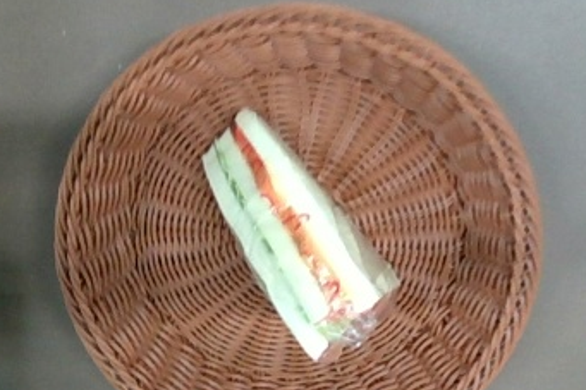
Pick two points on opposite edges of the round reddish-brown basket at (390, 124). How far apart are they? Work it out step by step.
Real size ≈ 28.8 cm
Edge pixels: (58, 222), (538, 250)
Size in the image = √((538 − 58)² + (250 − 222)²) = 481 px
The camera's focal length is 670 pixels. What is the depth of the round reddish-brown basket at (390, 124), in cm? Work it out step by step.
Distance from the camera = focal length × real size / size in the image = 670 × 28.8 / 481 = 40.1 cm
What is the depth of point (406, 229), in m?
0.436
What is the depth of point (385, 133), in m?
0.422
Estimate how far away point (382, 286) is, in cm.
35.9
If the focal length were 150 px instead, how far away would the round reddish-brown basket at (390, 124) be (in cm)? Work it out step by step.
Distance from the camera = focal length × real size / size in the image = 150 × 28.8 / 481 = 9.0 cm
